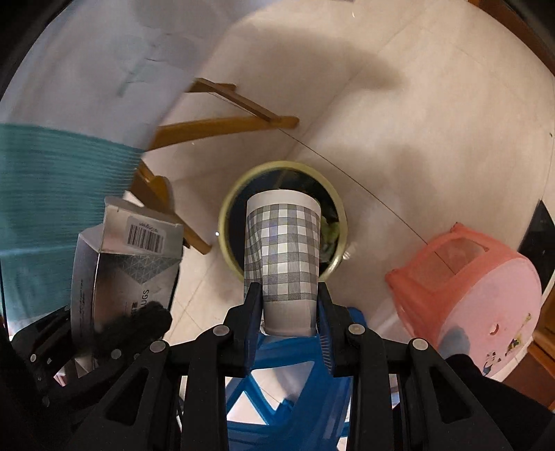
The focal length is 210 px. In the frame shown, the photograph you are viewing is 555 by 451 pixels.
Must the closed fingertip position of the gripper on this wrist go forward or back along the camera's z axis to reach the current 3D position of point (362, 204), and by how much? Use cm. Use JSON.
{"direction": "forward", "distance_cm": 51.8}

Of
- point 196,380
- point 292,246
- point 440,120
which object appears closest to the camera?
point 196,380

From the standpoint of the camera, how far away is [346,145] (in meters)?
0.647

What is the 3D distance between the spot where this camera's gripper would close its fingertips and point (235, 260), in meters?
0.364

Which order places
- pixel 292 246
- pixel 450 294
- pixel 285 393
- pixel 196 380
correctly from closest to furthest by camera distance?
1. pixel 196 380
2. pixel 292 246
3. pixel 450 294
4. pixel 285 393

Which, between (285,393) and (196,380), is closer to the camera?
(196,380)

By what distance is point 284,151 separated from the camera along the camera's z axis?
28.16 inches

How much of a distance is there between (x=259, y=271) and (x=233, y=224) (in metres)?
0.384

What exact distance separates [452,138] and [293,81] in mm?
634

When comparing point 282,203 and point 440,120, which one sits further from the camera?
point 440,120

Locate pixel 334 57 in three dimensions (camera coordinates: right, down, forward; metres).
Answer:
(0.193, -0.729, 0.612)

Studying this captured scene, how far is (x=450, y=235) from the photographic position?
538mm

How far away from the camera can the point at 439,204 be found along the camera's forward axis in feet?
1.832

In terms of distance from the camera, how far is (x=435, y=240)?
0.570 meters

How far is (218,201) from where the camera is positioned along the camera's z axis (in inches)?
32.18

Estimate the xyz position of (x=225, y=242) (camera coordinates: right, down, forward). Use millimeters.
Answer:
(-137, 9, 464)

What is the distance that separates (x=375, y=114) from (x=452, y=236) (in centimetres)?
48.1

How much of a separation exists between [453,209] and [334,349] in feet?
2.368

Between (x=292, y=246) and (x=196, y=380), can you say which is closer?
(x=196, y=380)

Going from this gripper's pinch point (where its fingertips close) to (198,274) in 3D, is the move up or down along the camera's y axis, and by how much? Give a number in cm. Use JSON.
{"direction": "down", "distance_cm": 12.2}

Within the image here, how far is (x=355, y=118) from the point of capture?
24.67 inches

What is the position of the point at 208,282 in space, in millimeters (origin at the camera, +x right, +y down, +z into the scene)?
(-330, 187, 854)

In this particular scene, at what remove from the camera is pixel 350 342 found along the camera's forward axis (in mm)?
73

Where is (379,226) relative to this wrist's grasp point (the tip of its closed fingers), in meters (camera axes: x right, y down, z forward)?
(0.293, -0.074, 0.505)

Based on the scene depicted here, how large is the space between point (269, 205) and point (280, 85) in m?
0.828

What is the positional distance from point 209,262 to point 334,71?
0.927 metres

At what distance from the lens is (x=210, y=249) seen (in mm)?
837
